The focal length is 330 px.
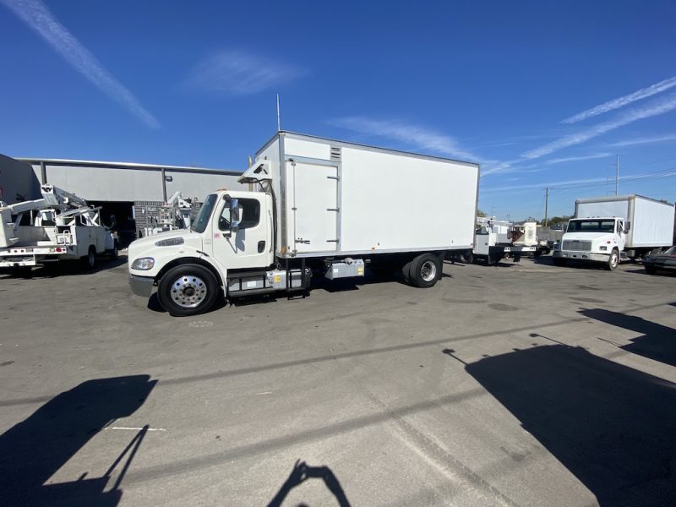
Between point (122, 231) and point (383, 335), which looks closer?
point (383, 335)

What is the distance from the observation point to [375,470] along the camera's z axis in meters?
2.44

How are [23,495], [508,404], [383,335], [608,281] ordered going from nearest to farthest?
[23,495], [508,404], [383,335], [608,281]

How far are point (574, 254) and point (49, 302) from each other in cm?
2075

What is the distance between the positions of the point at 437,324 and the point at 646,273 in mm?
15218

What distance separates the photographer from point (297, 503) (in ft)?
7.04

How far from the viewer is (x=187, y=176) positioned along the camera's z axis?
83.2ft

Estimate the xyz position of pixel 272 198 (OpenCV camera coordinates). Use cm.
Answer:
(-149, -124, 747)

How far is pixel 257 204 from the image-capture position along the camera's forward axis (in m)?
7.29

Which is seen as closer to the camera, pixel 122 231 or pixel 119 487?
pixel 119 487

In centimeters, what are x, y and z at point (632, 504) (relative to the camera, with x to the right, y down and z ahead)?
(193, 164, 216)

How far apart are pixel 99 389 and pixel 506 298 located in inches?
336

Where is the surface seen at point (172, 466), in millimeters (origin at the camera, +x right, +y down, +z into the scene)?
(-1229, 1588, 2447)

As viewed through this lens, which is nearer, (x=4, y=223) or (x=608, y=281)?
(x=4, y=223)

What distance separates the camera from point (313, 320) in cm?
625

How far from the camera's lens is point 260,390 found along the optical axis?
3.60m

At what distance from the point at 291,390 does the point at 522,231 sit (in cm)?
1757

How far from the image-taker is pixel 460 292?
30.3 ft

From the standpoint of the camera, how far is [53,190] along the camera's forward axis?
12102 mm

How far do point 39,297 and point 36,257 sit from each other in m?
3.84

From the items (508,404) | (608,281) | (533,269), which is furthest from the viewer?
(533,269)

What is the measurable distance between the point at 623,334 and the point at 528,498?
5.11 m

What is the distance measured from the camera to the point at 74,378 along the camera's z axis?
12.7 feet
